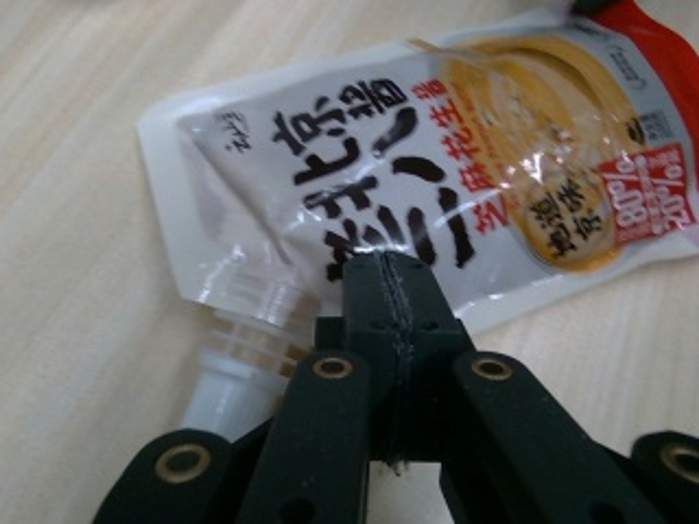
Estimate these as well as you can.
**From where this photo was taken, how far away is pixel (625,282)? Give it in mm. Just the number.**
133

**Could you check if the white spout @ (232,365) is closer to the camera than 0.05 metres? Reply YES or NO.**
NO

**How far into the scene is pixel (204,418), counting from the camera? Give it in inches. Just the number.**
3.7

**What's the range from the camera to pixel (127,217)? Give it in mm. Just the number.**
121

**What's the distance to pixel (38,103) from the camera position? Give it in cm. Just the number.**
12.8

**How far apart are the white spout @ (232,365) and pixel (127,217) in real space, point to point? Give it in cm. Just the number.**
5.4

